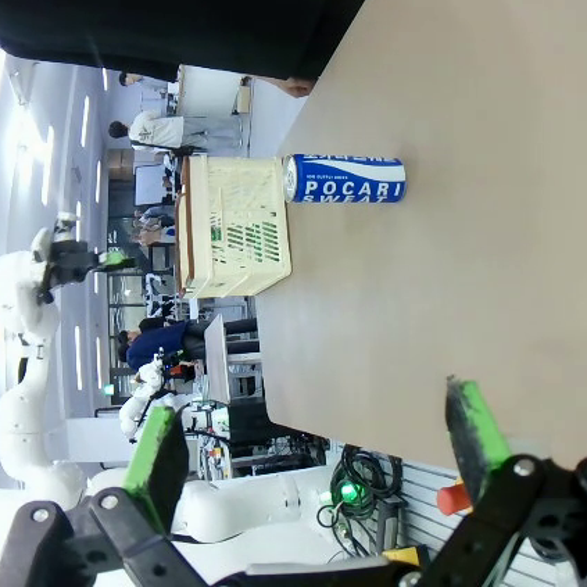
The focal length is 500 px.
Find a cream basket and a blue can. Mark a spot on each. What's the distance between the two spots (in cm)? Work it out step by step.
Cream basket: pixel (235, 233), depth ~ 94.8 cm
Blue can: pixel (346, 181), depth ~ 51.4 cm
Offset across the image ~ 19.6 cm
Depth offset = 94.8 - 51.4 = 43.4 cm
Total distance = sqrt(offset across the image**2 + depth offset**2) = sqrt(19.6**2 + 43.4**2) = 47.6 cm
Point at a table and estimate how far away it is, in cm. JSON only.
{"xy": [543, 225], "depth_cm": 37.1}
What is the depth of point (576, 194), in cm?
33.7
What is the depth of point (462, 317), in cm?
47.3
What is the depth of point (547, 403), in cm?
36.5
